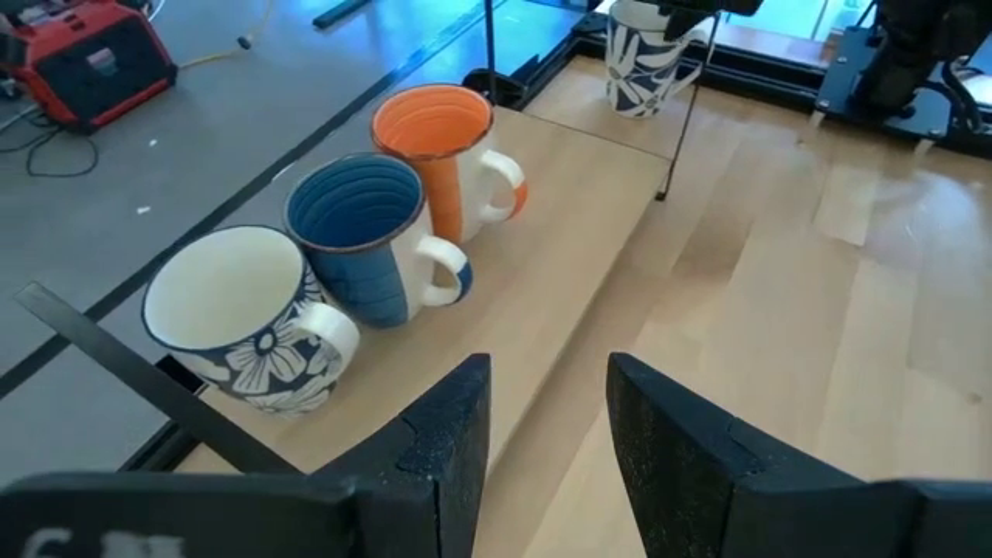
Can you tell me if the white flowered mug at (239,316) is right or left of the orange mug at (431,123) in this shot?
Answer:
left
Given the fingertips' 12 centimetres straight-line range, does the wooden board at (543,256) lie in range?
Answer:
no
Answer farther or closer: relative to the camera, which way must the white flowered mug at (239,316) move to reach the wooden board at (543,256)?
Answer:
farther
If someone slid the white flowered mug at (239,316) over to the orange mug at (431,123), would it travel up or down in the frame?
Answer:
up
